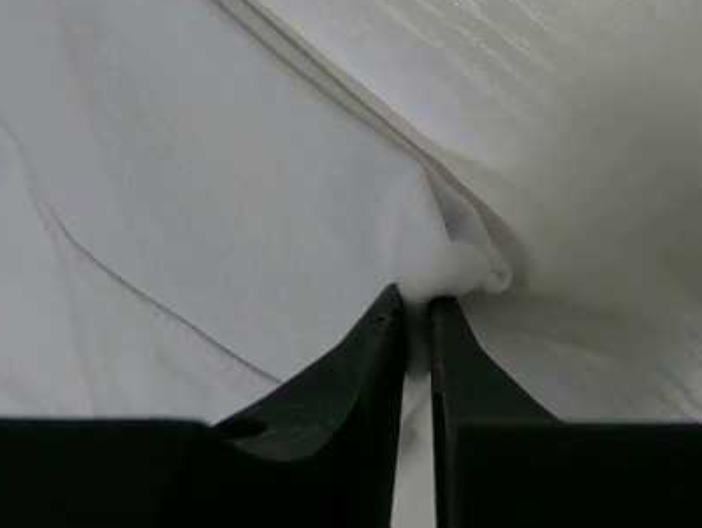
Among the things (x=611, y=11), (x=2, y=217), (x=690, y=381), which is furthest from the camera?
(x=2, y=217)

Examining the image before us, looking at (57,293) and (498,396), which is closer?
(498,396)

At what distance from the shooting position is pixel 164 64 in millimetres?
156

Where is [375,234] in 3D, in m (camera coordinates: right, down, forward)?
(0.005, -0.006, 0.146)

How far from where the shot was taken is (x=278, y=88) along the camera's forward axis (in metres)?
0.144

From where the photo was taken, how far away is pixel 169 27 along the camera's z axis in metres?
0.152

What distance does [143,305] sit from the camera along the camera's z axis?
0.191 metres

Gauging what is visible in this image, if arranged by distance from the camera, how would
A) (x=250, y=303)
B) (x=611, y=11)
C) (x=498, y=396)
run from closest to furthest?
(x=498, y=396), (x=611, y=11), (x=250, y=303)

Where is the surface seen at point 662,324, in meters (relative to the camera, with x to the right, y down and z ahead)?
(0.060, 0.012, 0.128)

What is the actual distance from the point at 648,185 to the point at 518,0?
4.0 cm

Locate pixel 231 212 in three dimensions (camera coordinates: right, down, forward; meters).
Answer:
(-0.027, -0.012, 0.165)

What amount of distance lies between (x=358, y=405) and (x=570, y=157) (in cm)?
6.5

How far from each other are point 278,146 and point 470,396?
0.270ft

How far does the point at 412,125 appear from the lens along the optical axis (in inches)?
5.35

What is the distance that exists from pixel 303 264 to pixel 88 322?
0.078 metres

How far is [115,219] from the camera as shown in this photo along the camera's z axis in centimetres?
18.3

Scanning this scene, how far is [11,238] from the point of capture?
0.683 feet

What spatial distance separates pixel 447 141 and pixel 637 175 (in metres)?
0.037

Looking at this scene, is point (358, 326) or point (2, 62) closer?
point (358, 326)

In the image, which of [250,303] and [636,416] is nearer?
[636,416]

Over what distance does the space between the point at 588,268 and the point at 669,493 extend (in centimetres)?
10.5

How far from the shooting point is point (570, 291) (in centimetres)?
13.4

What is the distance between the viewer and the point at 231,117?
0.504 feet
